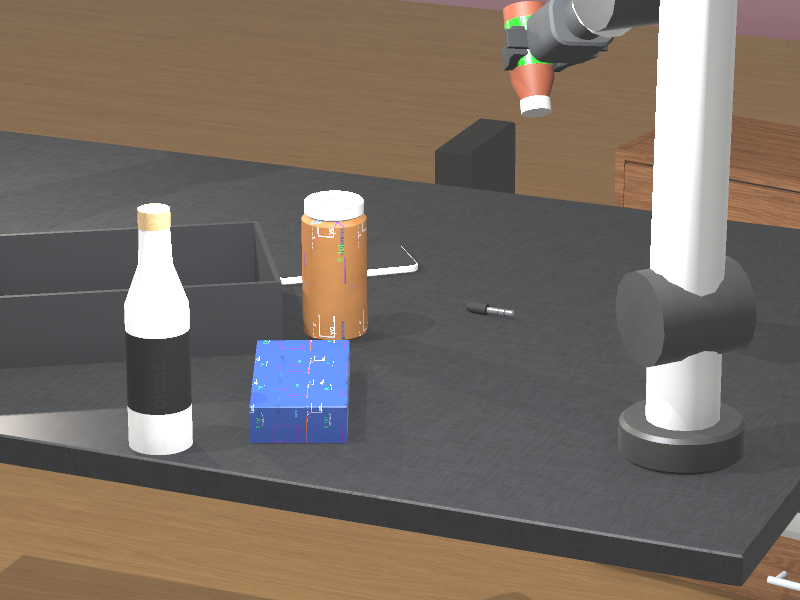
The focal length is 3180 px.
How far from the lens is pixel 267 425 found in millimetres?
2969

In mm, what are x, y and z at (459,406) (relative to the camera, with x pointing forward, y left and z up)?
(3064, -57, -103)

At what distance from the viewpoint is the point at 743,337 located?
2.89 m

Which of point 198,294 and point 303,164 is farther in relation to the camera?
point 303,164

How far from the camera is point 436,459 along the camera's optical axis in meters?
2.94

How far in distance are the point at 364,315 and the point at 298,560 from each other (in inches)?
62.04

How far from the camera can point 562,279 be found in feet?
11.20

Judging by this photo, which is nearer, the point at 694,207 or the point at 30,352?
the point at 694,207

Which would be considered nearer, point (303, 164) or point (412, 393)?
point (412, 393)

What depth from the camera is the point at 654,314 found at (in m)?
2.86

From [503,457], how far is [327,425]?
0.17 meters

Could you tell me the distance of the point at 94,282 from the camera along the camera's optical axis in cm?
335.4

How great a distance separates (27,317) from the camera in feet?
10.34

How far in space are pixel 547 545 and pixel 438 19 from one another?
16.605 feet

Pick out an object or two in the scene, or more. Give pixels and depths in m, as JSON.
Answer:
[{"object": "plug", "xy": [487, 309], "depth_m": 3.303}, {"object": "jar", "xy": [334, 266], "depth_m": 3.195}]

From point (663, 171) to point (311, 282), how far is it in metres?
0.50

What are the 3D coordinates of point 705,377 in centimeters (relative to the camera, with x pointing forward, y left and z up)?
(289.7, -27.9, -7.1)

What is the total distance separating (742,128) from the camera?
470.7cm
